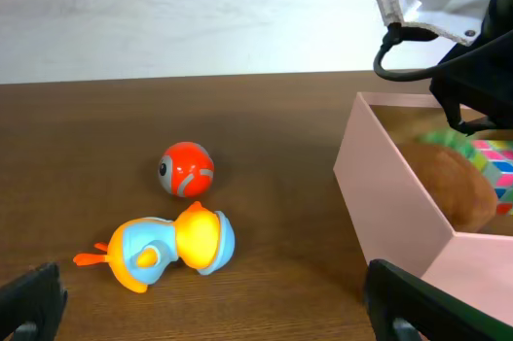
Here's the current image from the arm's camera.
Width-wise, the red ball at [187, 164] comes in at 55 mm.
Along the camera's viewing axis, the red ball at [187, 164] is 311 mm out.
